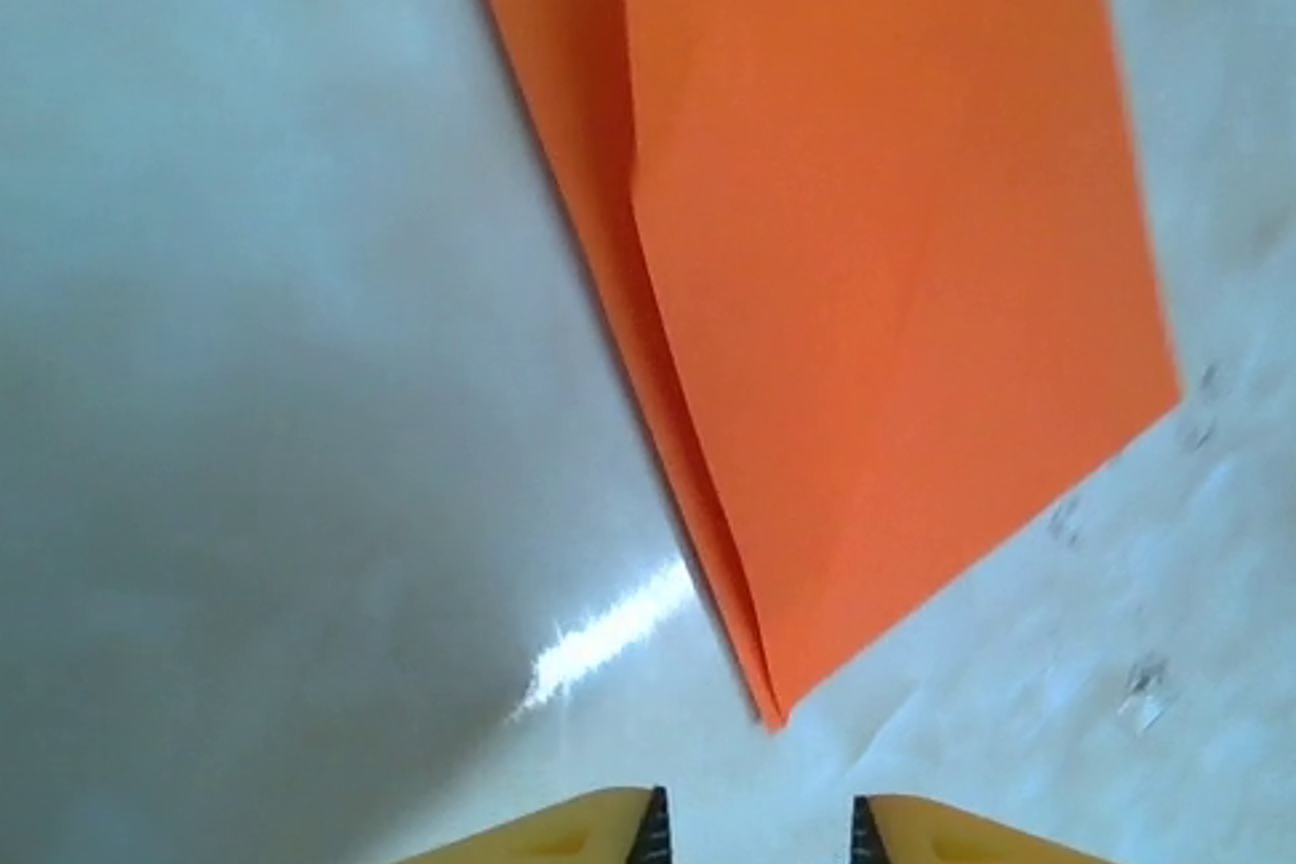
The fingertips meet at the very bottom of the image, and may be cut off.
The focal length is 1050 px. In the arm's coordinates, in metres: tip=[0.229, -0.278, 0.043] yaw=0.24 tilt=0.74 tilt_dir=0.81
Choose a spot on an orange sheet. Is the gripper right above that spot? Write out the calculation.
Orange sheet: pixel (809, 38)
Where the gripper would land: (591, 742)
Gap right in the image ~ 0.029 m
Gap up in the image ~ 0.082 m
Image right, in the arm's axes = (cos(yaw), sin(yaw)) = (cos(0.24), sin(0.24)) = (0.971, 0.238)
Image up, in the arm's axes = (-sin(yaw), cos(yaw)) = (-0.238, 0.971)
Move = gap right * image right + gap up * image up = 0.029 * (0.971, 0.238) + 0.082 * (-0.238, 0.971) = (0.009, 0.087) m
Goal = tip + move = (0.229, -0.278) + (0.009, 0.087) = (0.238, -0.191) m
Length of the move = sqrt(0.009**2 + 0.087**2) = 0.087 m
Lined up (within 0.02 m)? 0.087 >= 0.02, so no
